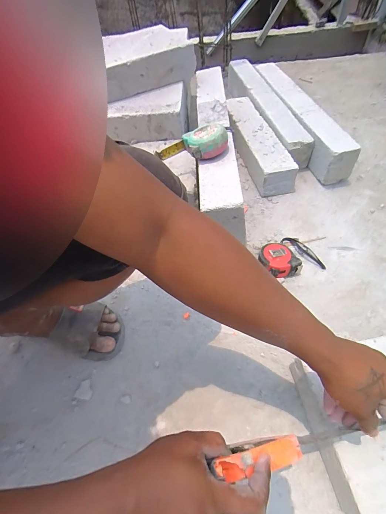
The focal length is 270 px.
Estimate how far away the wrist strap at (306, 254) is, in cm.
63.8
